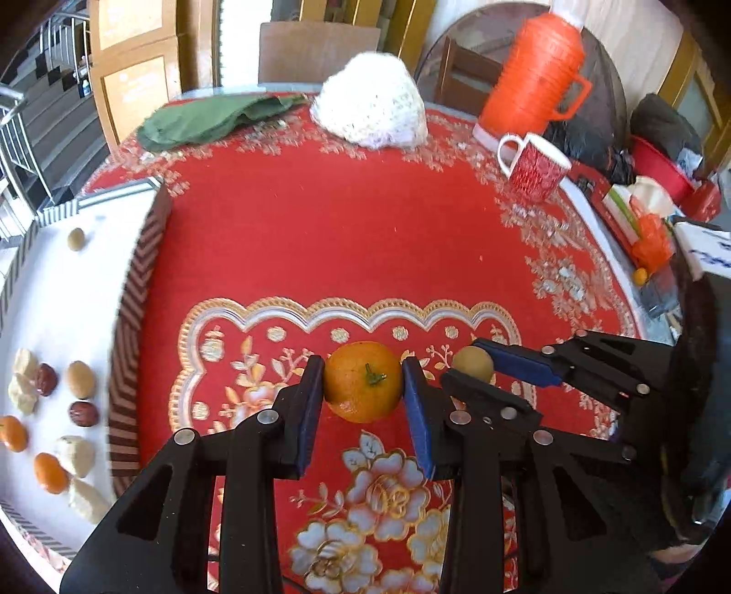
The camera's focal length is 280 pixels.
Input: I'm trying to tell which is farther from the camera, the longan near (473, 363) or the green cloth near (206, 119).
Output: The farther one is the green cloth.
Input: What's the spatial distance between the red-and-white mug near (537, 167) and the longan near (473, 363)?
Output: Best guess: 13.4 inches.
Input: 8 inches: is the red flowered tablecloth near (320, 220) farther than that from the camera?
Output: yes
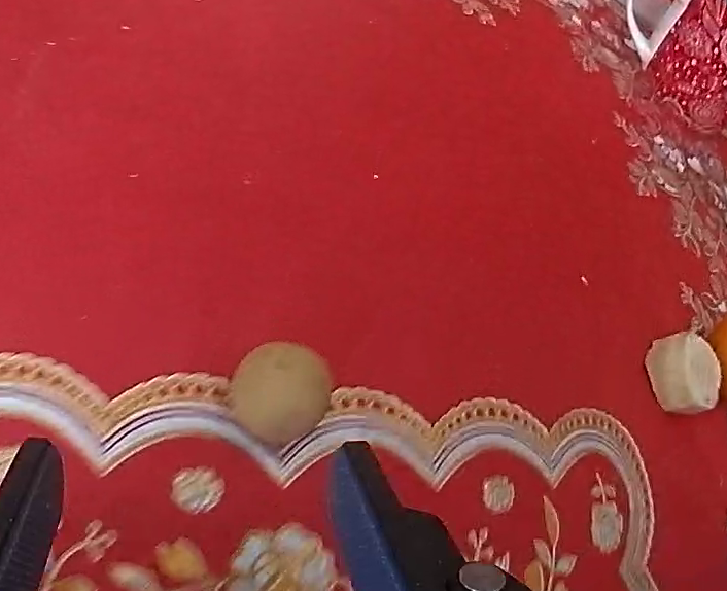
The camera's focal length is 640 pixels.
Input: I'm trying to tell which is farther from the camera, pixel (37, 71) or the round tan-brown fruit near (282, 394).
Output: The farther one is pixel (37, 71).
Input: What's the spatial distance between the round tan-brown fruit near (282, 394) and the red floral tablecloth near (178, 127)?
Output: Best guess: 3.9 inches.
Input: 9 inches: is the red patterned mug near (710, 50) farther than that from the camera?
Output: yes
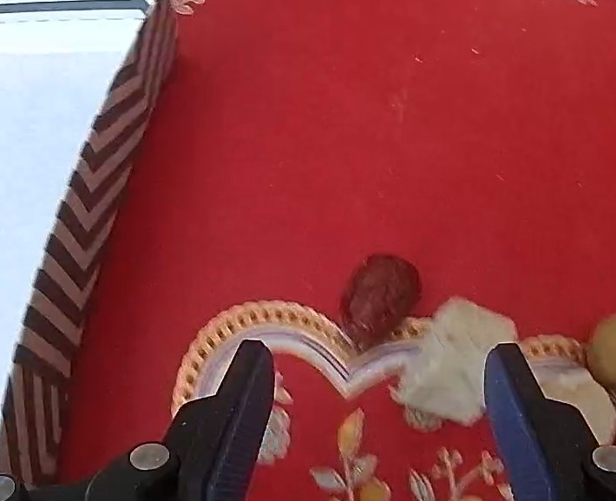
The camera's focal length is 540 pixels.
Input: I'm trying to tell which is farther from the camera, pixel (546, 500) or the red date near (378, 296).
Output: The farther one is the red date near (378, 296).
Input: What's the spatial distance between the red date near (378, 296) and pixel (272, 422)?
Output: Best guess: 1.9 inches.
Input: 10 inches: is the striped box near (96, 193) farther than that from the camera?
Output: no
